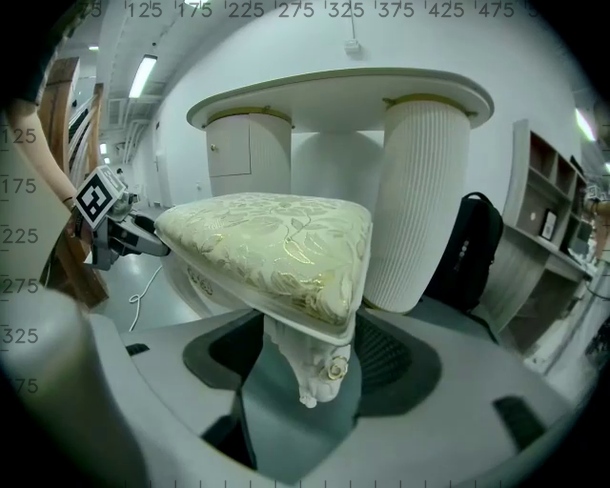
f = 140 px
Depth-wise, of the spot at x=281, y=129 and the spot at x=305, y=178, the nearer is the spot at x=281, y=129.
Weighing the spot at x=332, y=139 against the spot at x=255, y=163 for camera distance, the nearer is the spot at x=255, y=163.
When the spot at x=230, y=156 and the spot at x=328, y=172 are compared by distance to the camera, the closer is the spot at x=230, y=156.
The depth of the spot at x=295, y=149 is 0.864 m.
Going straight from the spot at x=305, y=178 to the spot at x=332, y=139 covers 0.307 m.
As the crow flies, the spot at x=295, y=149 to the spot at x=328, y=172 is 0.276 m.
